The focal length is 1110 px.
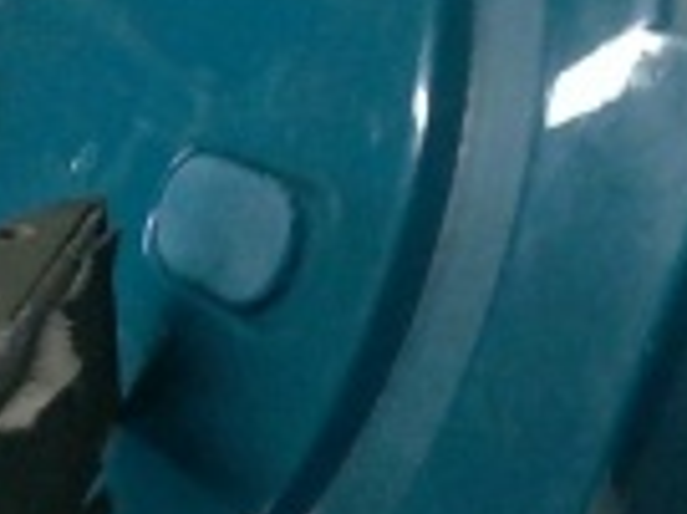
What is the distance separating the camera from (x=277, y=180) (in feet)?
0.27

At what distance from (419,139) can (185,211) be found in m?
0.03

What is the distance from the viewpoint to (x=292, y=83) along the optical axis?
86mm

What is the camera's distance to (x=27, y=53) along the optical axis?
14.4 cm

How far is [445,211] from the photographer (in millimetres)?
73

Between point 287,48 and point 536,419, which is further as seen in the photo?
point 287,48

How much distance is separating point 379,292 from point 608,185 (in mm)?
18

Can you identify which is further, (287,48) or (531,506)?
(287,48)

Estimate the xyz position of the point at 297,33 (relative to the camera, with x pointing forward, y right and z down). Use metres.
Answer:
(0.087, -0.004, -0.018)

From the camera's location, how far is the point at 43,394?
2.87 inches

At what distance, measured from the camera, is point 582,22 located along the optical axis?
0.07 meters

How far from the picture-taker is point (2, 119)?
14.8 cm

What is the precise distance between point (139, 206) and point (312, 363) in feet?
0.10

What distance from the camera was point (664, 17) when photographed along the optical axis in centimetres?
6.1

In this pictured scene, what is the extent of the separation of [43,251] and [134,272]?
1.5 cm

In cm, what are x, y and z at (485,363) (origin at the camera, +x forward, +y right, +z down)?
(6.5, 0.8, 0.6)

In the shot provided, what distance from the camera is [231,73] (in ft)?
0.31

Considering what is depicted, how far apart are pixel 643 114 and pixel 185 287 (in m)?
0.04

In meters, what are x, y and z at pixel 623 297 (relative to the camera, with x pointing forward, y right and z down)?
(0.064, 0.016, 0.002)
